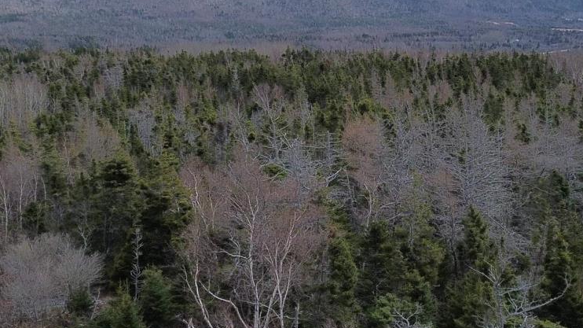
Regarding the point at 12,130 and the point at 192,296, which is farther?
the point at 12,130

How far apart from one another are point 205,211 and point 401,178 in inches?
401

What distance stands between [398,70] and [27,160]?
43675 millimetres

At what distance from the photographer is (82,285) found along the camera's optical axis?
1230 inches

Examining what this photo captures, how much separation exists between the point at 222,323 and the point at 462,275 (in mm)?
11120

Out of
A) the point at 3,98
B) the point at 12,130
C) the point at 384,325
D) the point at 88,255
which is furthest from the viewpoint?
the point at 3,98

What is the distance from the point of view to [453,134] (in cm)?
5008

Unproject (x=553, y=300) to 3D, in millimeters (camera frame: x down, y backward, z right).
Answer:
(4481, -24013, 8605)

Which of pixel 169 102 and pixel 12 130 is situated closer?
pixel 12 130

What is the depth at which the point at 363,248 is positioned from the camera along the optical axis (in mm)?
30256

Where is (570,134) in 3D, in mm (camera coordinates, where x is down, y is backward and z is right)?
(-2007, -48872, 18777)

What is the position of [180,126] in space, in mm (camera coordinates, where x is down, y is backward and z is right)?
(-2728, -53437, -7938)

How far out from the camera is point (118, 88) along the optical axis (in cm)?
7626

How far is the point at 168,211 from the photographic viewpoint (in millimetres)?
31986

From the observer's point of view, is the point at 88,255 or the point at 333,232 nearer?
the point at 333,232

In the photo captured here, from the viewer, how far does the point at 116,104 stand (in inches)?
2488

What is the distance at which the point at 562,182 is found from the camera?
1539 inches

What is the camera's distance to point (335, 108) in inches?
2042

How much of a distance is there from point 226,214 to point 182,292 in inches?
152

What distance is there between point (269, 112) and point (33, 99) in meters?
26.8

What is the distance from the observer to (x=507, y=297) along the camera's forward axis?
24546 mm

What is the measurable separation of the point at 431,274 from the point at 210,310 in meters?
8.63

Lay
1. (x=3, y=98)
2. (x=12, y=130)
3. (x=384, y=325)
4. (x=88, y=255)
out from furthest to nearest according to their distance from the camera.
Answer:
1. (x=3, y=98)
2. (x=12, y=130)
3. (x=88, y=255)
4. (x=384, y=325)
